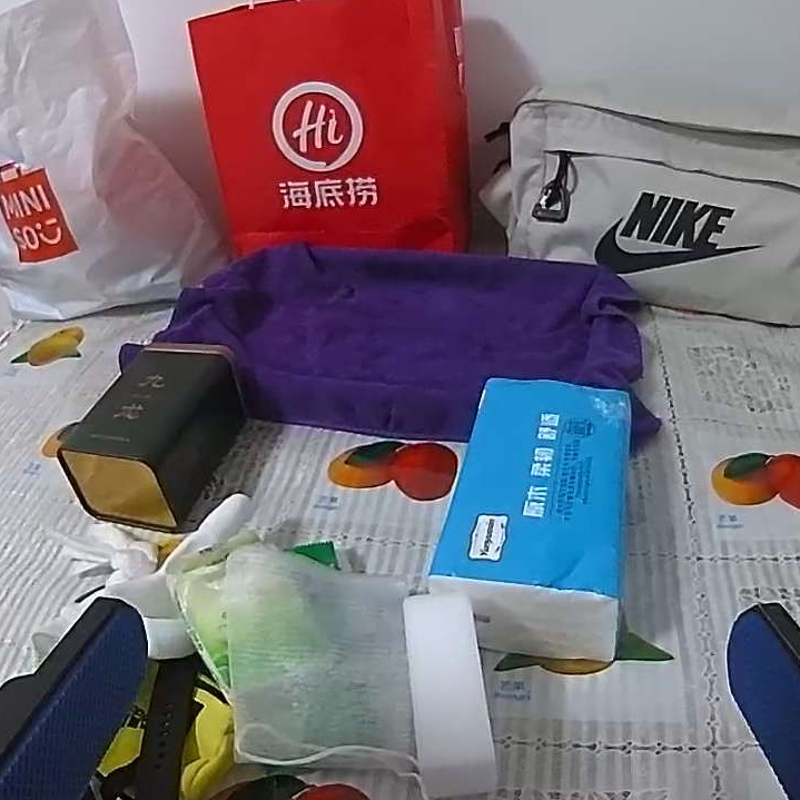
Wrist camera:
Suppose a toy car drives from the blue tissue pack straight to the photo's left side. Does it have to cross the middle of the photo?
yes
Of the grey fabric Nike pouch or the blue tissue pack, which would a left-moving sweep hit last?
the blue tissue pack
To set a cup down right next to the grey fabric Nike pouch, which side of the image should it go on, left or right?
right
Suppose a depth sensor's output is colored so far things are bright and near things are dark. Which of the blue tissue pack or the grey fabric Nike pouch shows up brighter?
the grey fabric Nike pouch
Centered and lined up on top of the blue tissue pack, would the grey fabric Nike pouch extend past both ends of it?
yes
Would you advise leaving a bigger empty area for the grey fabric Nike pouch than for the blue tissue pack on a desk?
yes
